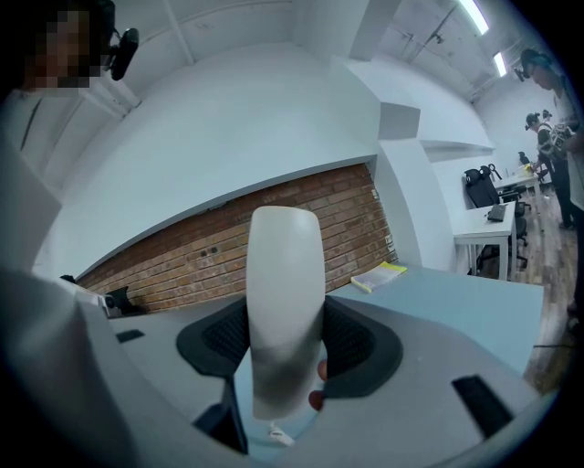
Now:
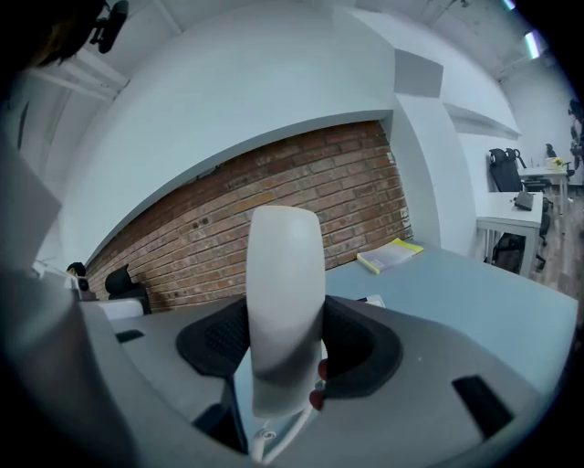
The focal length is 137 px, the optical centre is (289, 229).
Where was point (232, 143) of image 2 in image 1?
[245, 184]
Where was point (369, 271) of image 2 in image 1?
[362, 290]
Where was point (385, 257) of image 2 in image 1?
[375, 278]
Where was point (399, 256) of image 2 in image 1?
[386, 276]
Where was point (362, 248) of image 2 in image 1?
[355, 272]
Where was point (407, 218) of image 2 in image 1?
[391, 244]
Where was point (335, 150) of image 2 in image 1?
[329, 190]
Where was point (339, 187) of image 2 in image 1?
[333, 222]
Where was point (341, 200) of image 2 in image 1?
[335, 232]
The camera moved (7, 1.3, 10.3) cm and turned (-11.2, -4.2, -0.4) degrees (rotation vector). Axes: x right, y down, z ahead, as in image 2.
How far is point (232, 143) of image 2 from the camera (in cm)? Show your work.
In image 1: (245, 184)
Lens distortion: too large to triangulate
Depth: about 48.3 cm
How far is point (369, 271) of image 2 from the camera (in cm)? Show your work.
In image 1: (362, 290)
Lens distortion: too large to triangulate
Depth: about 53.2 cm
